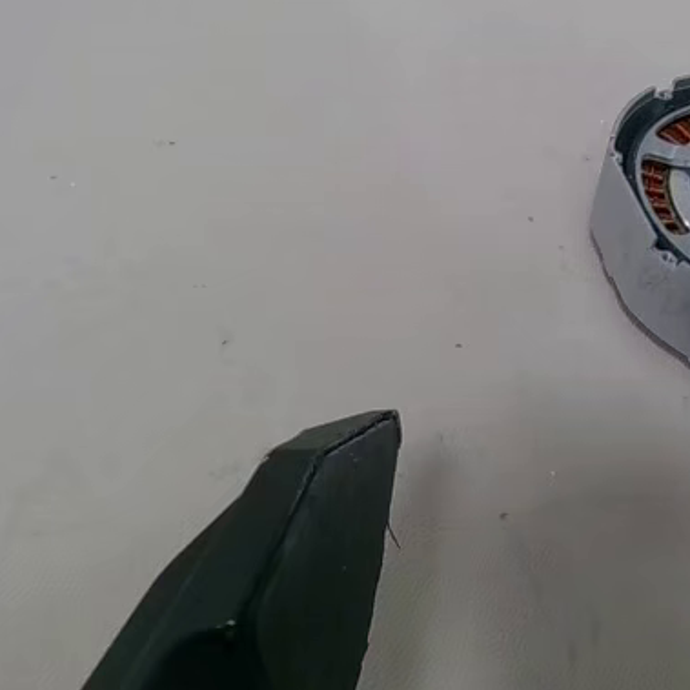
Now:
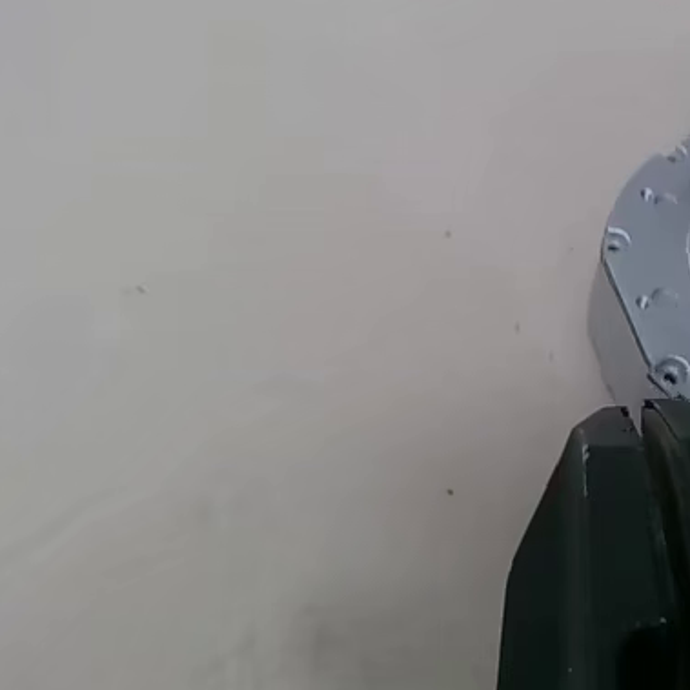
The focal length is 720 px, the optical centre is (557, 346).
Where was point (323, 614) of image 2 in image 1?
hidden
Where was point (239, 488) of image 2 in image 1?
[240, 351]
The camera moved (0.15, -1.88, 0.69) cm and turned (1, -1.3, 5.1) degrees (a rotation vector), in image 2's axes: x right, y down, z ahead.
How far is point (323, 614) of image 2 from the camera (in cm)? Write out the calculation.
In image 1: hidden, so can't triangulate
Depth ~ 12.8 cm
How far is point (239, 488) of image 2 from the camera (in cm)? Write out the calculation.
In image 1: (240, 351)
Lens distortion: small
Corrected for the turn = (240, 351) rotated by (-1, 1.3, -5.1) degrees = (261, 391)
Parallax in y = 391 - 488 = -97 px
Pixels from centre = 391 - 346 = 45 px
Depth = (focal length * move down - pixels from centre * move ahead) / parallax = (720 * (-1.88) - 45 * 0.69) / (-97) = (-1353.6 - 31.05) / (-97) = -1384.65 / (-97) = 14.3 cm
